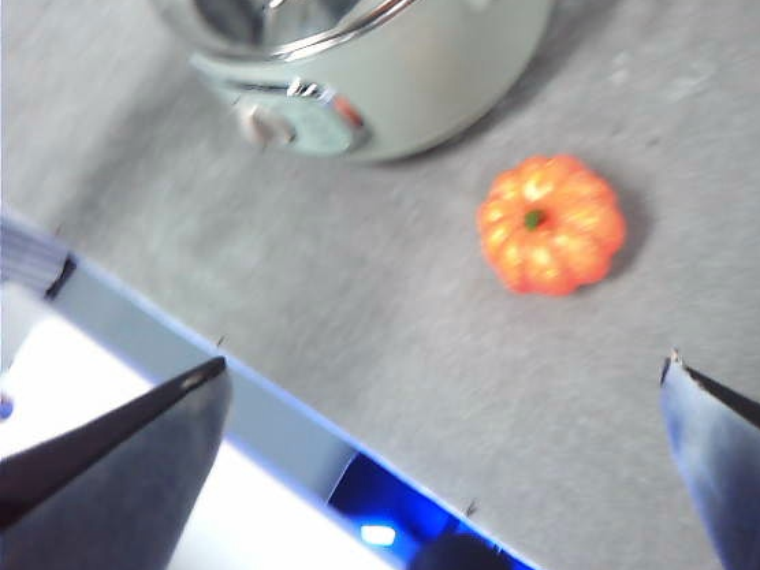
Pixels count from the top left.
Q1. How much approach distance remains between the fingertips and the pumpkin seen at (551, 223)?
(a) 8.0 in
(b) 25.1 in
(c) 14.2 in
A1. a

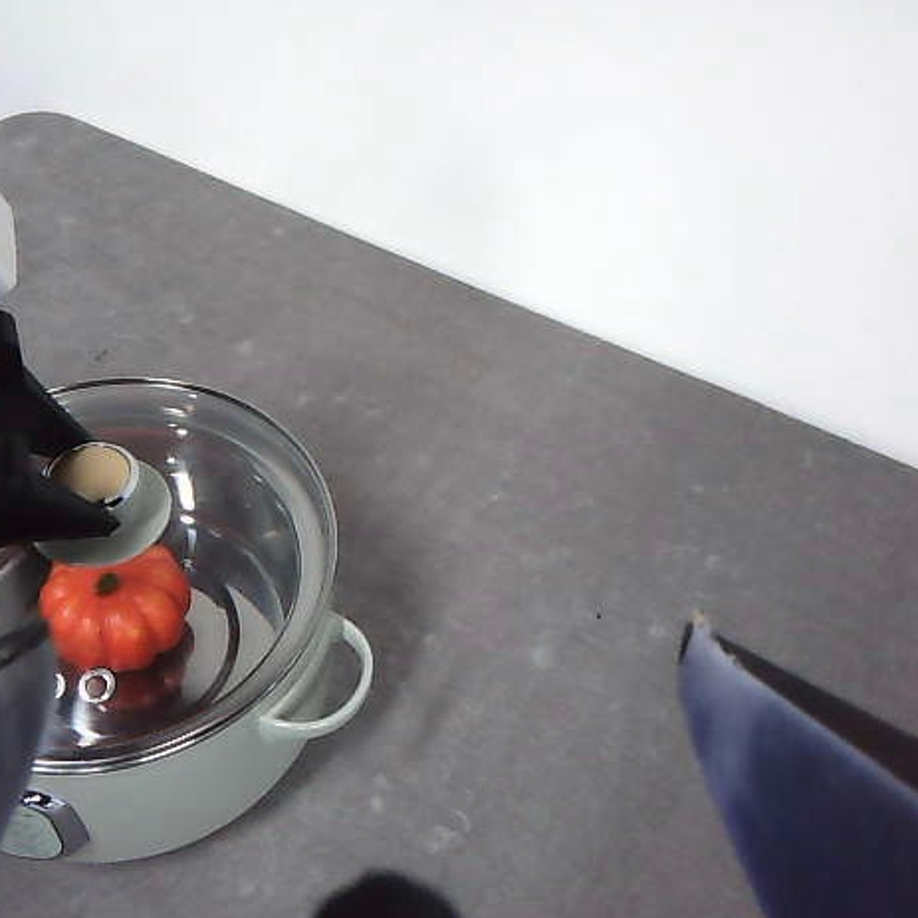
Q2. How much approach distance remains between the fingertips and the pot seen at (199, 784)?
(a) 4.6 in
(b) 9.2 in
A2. b

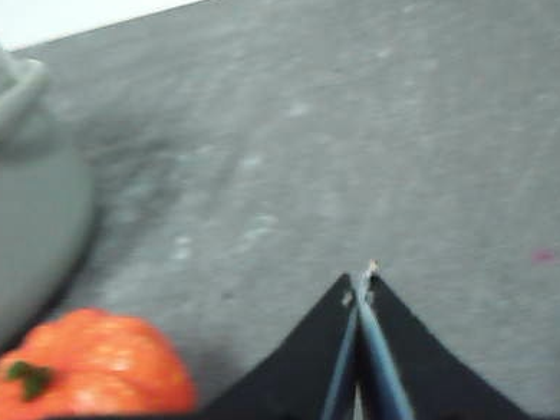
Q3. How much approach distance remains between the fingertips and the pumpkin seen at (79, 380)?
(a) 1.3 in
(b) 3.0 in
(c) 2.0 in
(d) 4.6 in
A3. b

